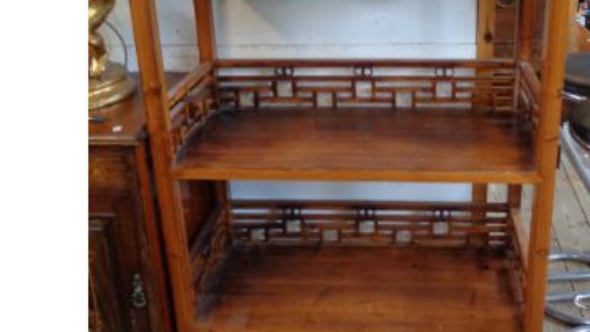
Please tell me the depth of the wooden shelf leg at [554, 97] as seen from the camera. Answer: 1.99 m, roughly.
With point [530, 175] as zero, what's the depth of the middle shelf at [357, 121]? Answer: About 0.32 m.
Estimate the camera's range to the brass lamp at [100, 62]. Answer: Somewhere near 2.22 m.
What depth would a depth sensor at the camera report for point [128, 316]? Answer: About 2.21 m.
How far back from the lens is point [406, 303]? Answer: It's 2.29 m away.
How far off is point [496, 306] from whoever took this picture? Answer: The depth is 2.28 m.
How long would a straight line from the brass lamp at [100, 62] to the middle shelf at [357, 121] be? Answer: I'd say 0.63 m.
